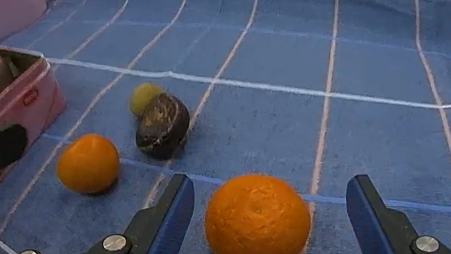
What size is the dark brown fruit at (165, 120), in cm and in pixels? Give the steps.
Actual size ≈ 3.9 cm
Edge pixels: (148, 155), (177, 98)
Size in pixels = √((177 - 148)² + (155 - 98)²) = 64 px
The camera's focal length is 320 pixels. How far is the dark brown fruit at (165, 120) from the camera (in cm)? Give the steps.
Depth = focal length · actual size / size in pixels = 320 · 3.9 / 64 = 19.5 cm
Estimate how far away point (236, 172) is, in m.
0.180
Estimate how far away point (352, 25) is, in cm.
31.4
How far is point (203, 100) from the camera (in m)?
0.231
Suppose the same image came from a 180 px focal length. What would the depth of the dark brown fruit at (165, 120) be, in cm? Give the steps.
Depth = focal length · actual size / size in pixels = 180 · 3.9 / 64 = 11.0 cm
